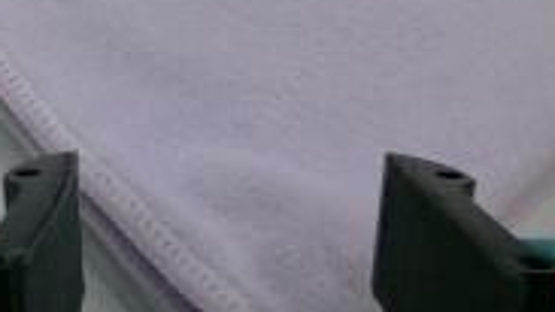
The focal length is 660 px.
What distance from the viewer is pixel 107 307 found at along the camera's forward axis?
13.6 centimetres

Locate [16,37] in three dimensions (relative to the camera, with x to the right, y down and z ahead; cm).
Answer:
(-6.3, -2.9, 15.1)

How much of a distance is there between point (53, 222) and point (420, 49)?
4.86 inches

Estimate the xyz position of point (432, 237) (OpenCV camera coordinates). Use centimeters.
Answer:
(1.9, 1.1, 8.9)

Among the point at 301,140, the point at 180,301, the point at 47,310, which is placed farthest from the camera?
the point at 301,140

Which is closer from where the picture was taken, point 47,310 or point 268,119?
point 47,310

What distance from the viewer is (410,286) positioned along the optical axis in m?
0.094

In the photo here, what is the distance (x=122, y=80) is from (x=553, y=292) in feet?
0.351

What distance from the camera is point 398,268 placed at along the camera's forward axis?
9.7 centimetres

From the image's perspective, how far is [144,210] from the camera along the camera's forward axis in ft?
0.419

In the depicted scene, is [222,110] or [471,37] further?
[471,37]

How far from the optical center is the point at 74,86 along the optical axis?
14.8 centimetres

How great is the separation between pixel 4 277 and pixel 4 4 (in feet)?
0.363

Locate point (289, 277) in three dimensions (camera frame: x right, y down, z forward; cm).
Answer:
(0.2, 2.2, 12.0)

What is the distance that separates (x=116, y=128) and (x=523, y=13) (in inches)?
4.66

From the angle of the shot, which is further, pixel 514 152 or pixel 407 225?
pixel 514 152

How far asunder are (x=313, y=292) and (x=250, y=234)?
0.88 inches

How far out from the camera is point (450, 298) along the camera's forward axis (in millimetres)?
84

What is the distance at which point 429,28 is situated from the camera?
18.4 cm

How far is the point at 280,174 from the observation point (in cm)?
13.3

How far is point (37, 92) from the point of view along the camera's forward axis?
0.143 m

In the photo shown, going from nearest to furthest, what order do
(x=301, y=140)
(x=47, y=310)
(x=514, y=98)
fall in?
(x=47, y=310)
(x=301, y=140)
(x=514, y=98)

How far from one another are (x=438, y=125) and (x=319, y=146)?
34 mm
